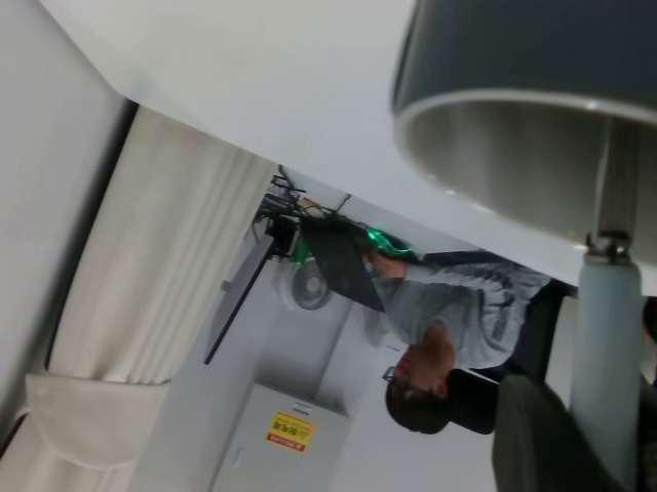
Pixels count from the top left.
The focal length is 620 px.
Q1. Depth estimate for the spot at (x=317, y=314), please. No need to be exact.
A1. The spot at (x=317, y=314) sits about 3.2m away.

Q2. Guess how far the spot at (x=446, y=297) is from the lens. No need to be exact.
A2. 2.1m or so.

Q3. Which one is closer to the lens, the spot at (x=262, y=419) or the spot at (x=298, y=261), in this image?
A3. That's the spot at (x=298, y=261).

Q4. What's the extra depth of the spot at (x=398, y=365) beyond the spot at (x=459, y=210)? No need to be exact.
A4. It's 1.4m deeper.

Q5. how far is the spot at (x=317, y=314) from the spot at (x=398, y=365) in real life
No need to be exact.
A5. About 1.2m, straight-line.

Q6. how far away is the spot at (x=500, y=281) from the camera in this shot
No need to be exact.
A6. Somewhere near 1.8m.

